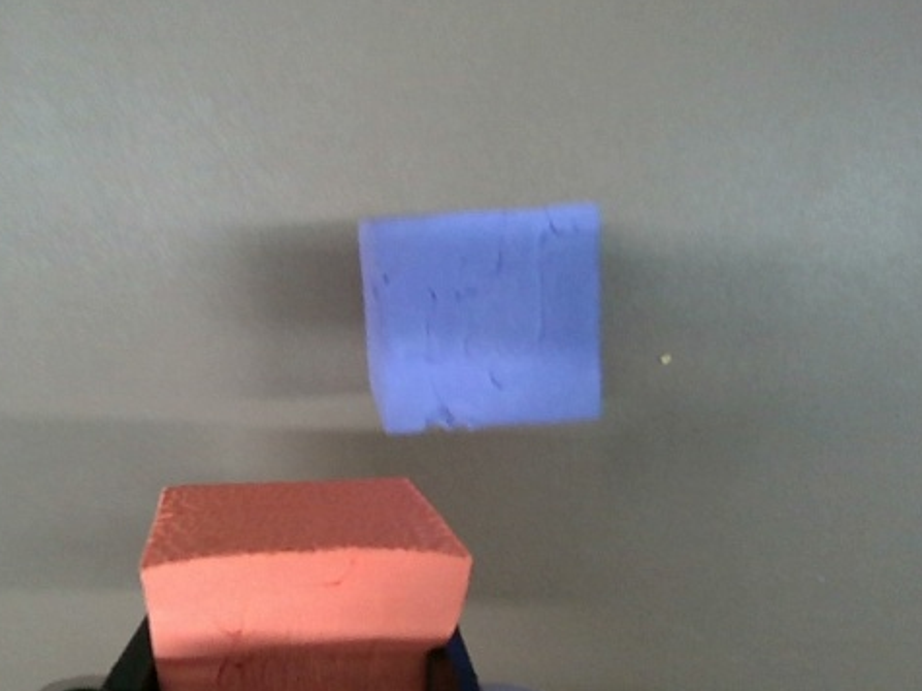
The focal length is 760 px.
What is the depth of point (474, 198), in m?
0.256
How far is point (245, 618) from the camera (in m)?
0.132
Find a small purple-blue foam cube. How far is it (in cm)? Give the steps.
Location: (482, 321)
Opposite edges: (478, 212), (493, 425)
Apparent span = √((493 - 478)² + (425 - 212)²) = 214 px
Actual span ≈ 5.9 cm
Depth = focal length · actual span / apparent span = 760 · 5.9 / 214 = 21.0 cm
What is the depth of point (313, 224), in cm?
25.6
